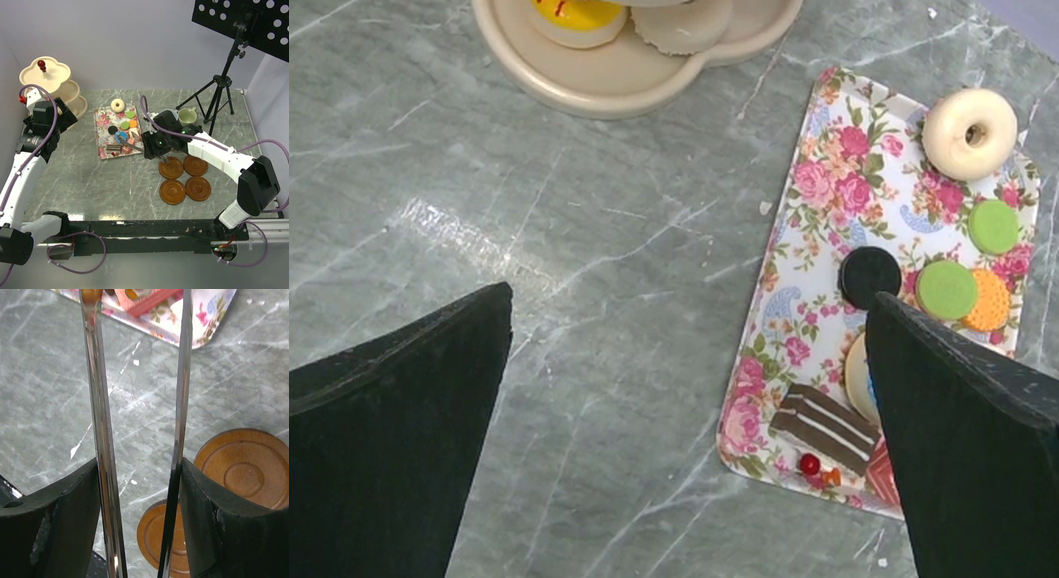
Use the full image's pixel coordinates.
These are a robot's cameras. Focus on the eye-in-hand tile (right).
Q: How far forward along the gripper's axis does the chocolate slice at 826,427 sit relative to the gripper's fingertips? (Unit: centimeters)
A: 6.9 centimeters from the fingertips.
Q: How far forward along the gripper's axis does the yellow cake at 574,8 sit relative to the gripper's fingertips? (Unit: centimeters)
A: 26.5 centimeters from the fingertips.
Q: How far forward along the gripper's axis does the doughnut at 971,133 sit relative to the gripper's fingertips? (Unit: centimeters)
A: 27.9 centimeters from the fingertips.
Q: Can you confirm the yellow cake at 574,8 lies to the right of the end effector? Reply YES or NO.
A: NO
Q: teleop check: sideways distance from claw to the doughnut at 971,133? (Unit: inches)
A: 8.0 inches to the right, approximately.
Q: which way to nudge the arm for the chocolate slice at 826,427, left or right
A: Right!
